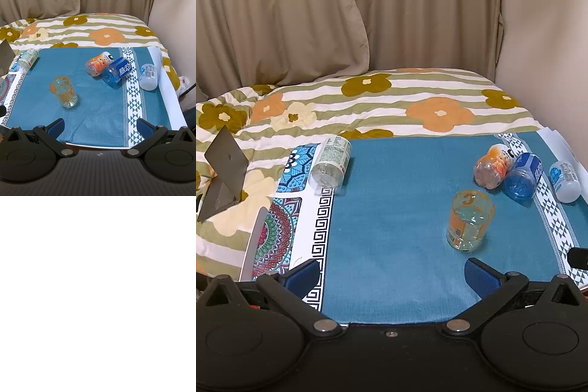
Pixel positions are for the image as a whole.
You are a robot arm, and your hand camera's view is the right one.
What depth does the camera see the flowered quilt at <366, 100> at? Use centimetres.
Its depth is about 98.4 cm.
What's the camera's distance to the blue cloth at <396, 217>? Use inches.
It's 14.5 in away.
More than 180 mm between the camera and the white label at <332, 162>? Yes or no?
yes
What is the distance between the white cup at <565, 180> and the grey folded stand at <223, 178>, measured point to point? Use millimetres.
~929 mm
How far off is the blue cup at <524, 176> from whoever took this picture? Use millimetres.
It's roughly 343 mm from the lens.
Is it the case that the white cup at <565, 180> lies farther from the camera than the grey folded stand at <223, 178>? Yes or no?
no
